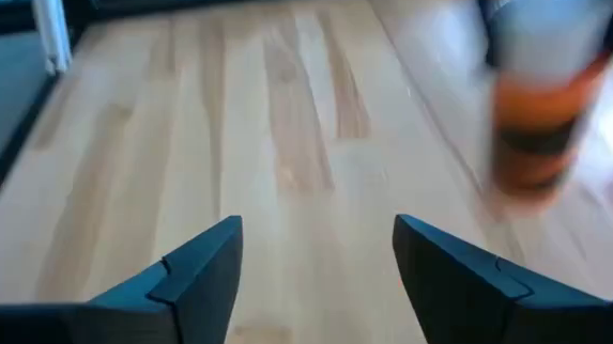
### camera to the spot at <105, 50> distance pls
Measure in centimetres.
41.5 centimetres

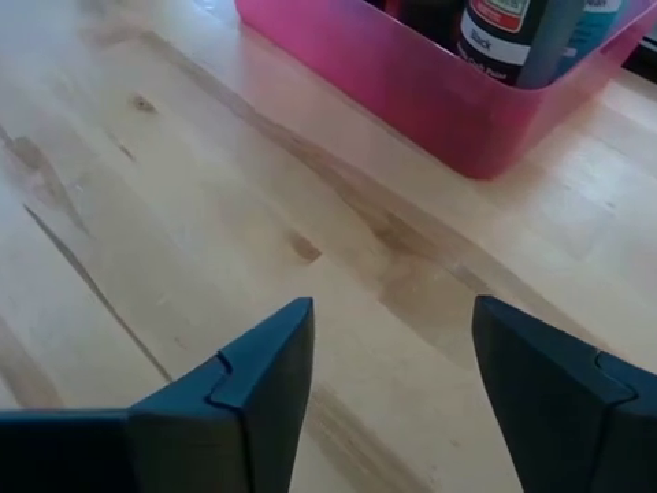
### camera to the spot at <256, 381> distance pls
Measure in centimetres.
6.6 centimetres

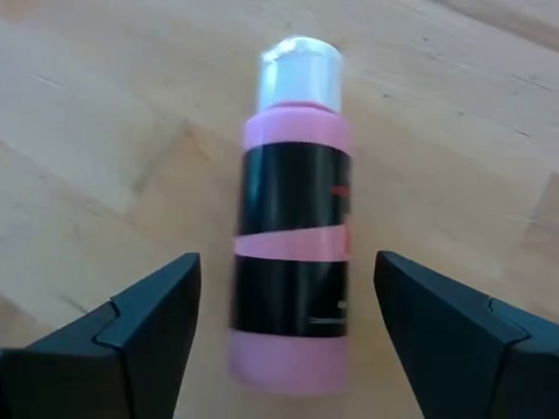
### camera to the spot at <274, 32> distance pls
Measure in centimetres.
14.7 centimetres

